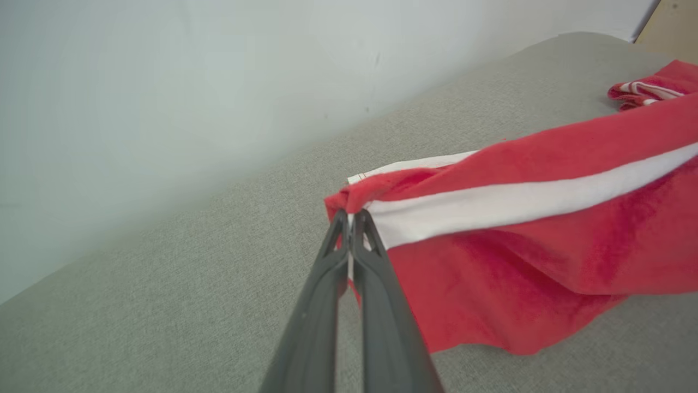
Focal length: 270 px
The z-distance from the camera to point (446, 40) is 48cm.
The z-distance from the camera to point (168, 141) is 36cm.
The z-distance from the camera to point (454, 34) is 48cm.
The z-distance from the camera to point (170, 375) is 17cm.
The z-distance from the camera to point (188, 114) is 35cm.
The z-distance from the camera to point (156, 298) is 21cm.
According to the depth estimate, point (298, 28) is 35cm from the camera.
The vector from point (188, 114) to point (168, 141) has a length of 5cm.
